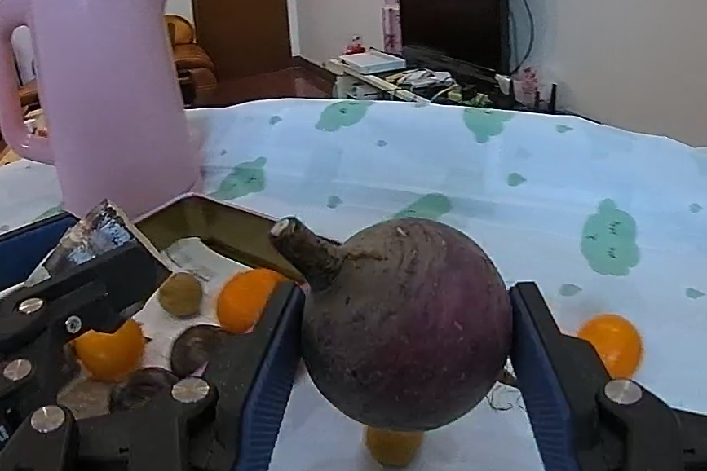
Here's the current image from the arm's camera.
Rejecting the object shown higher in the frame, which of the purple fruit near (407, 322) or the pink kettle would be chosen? the purple fruit
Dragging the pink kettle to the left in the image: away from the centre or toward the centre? away from the centre
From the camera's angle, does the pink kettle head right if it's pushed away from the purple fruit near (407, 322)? no
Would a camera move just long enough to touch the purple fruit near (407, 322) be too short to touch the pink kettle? yes
